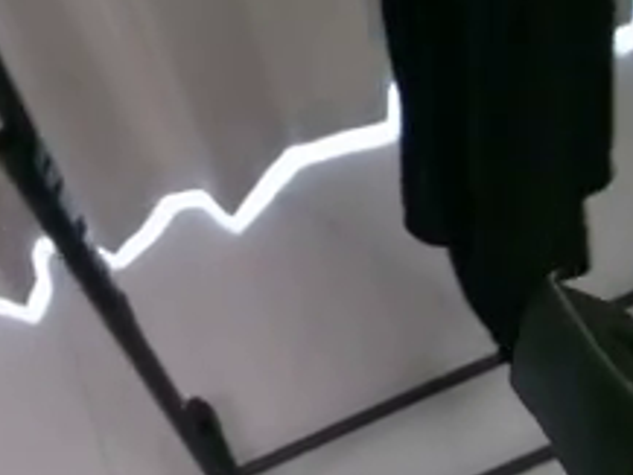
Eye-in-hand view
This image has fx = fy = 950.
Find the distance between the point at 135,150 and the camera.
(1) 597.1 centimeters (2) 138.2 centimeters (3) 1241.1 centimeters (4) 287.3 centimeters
2
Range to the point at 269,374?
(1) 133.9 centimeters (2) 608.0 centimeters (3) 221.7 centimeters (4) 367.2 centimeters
1
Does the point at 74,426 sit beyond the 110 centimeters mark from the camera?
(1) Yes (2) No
1
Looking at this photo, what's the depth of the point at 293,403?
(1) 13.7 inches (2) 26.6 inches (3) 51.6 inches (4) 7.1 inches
3
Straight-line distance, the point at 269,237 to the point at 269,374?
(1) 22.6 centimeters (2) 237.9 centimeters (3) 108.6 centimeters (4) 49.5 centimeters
1
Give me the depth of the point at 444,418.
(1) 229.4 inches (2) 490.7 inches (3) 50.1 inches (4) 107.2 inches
3
